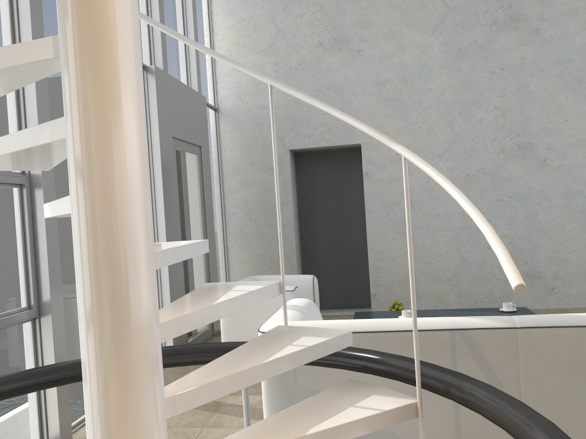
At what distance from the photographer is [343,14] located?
6.23 meters

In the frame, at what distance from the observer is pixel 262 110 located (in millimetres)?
6428

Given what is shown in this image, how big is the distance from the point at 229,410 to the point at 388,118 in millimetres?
4057

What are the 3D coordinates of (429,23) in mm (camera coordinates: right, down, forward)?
(1628, -2338, 6054)

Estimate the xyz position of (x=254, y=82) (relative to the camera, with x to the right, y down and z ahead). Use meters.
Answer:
(-0.48, -1.74, 6.44)

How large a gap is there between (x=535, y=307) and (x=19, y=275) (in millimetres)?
5390

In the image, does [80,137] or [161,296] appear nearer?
[80,137]

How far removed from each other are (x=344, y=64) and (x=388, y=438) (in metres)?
4.77

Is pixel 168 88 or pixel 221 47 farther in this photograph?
pixel 221 47

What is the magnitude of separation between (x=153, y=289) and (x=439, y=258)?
5.24 metres

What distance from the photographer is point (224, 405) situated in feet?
11.5

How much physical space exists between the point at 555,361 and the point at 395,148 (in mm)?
1411

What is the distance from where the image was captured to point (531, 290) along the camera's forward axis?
5926 millimetres

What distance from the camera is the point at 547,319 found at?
2.44 m

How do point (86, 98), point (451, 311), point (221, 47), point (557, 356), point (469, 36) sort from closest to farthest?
point (86, 98) → point (557, 356) → point (451, 311) → point (469, 36) → point (221, 47)

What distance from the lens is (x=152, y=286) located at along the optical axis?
1.31 m

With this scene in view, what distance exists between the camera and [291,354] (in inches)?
70.8

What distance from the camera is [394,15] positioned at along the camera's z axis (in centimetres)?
612

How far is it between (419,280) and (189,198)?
2916mm

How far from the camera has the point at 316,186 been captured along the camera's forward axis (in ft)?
21.9

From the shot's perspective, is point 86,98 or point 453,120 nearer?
point 86,98

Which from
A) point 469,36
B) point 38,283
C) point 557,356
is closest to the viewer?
point 557,356

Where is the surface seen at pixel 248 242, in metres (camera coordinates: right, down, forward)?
(-0.57, 0.30, 6.50)
